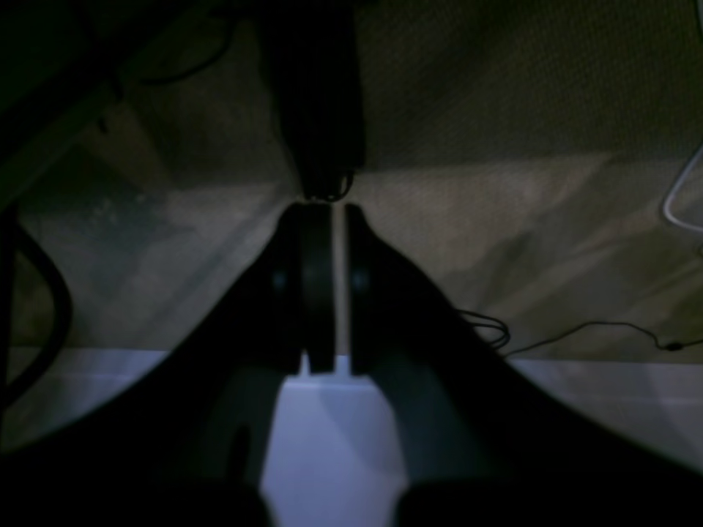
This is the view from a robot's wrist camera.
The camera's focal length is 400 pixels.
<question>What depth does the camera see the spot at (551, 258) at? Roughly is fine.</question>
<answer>82cm.</answer>
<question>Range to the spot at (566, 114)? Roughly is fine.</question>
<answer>60cm.</answer>
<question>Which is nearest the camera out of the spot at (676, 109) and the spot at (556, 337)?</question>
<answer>The spot at (676, 109).</answer>
